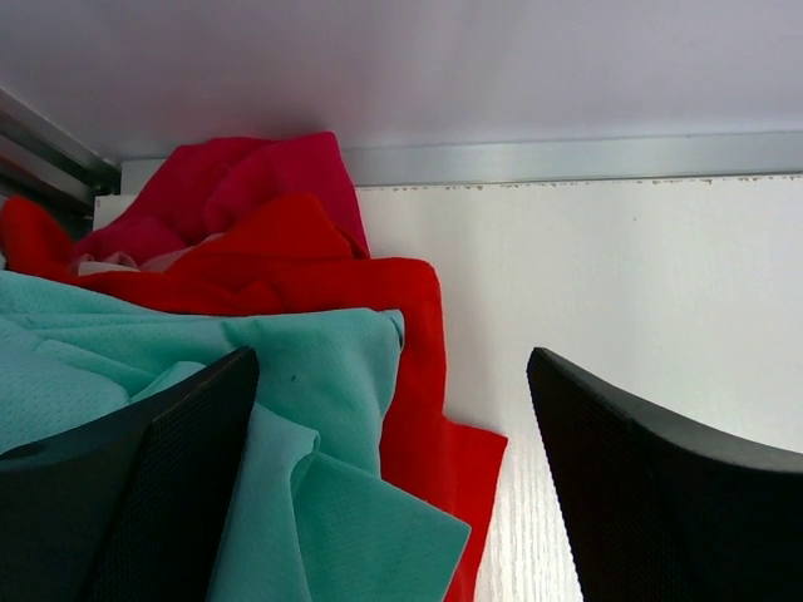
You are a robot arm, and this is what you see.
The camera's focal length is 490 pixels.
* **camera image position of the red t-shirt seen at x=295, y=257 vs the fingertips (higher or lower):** higher
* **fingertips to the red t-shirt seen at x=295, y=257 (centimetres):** 5
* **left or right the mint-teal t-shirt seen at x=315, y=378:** left
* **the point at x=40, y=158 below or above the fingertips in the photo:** above
